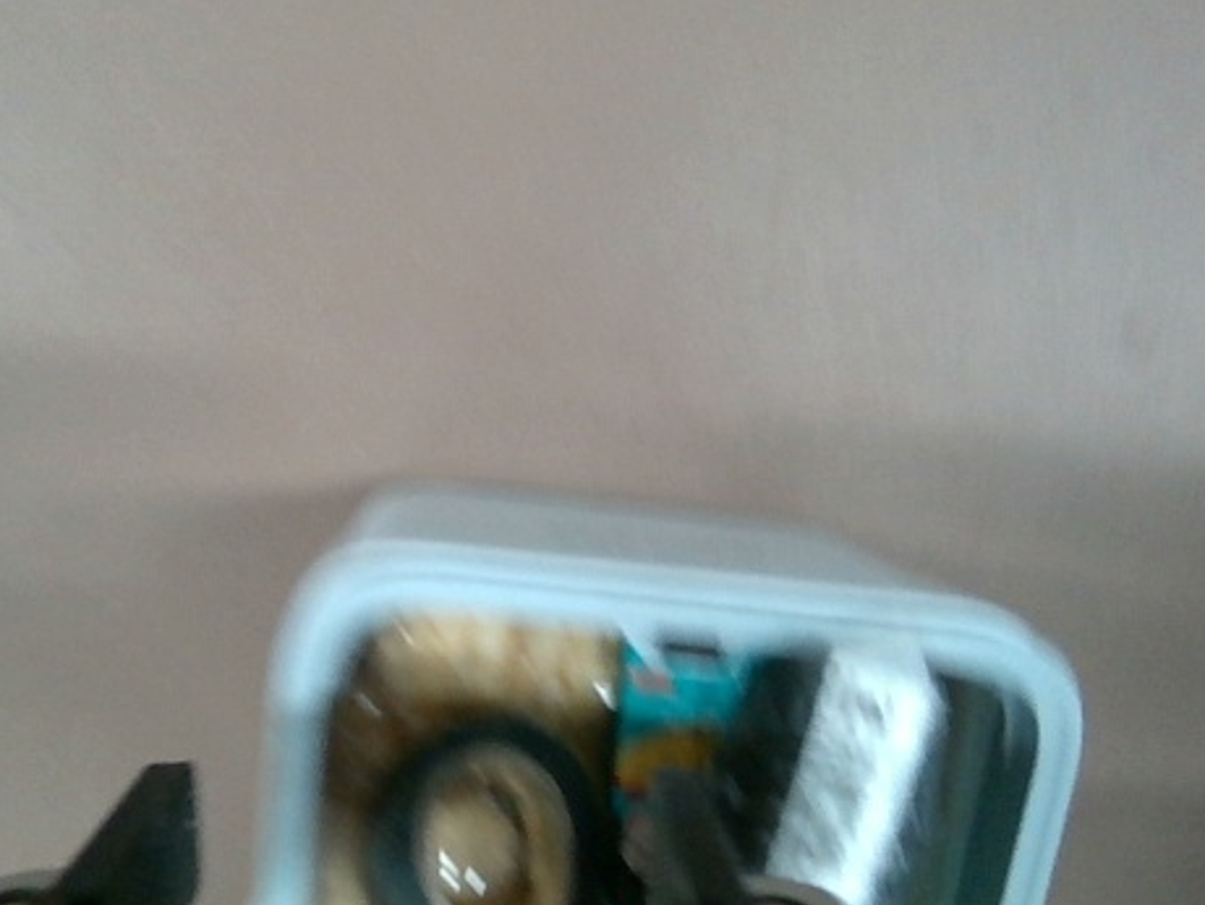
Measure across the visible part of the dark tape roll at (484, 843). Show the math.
Physical span ~ 4.4 cm
Opposite edges: (370, 838), (596, 863)
Apparent span = sqrt((596 - 370)**2 + (863 - 838)**2) = 227 px
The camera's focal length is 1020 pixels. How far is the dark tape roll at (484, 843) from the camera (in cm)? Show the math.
Depth = focal length * physical span / apparent span = 1020 * 4.4 / 227 = 19.8 cm
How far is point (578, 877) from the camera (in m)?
0.196
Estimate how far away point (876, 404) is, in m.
0.296
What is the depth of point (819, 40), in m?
0.282
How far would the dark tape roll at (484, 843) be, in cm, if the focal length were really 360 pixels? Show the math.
Depth = focal length * physical span / apparent span = 360 * 4.4 / 227 = 7.0 cm
